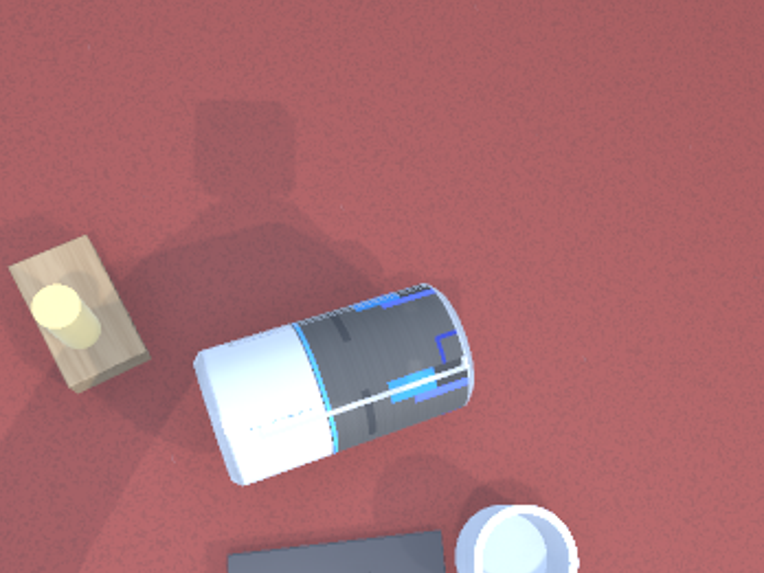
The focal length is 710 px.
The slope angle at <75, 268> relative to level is 0 degrees.
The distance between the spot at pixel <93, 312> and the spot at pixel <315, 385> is 12.1 centimeters.
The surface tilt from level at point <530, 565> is 0 degrees.
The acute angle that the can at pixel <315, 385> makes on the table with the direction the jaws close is 20 degrees.
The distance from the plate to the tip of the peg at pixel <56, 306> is 4.2 centimeters.
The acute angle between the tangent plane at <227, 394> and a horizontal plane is 9 degrees.
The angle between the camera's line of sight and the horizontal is 70 degrees.
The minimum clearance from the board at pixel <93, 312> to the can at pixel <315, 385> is 2.7 centimeters.
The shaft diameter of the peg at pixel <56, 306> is 1.9 centimeters.
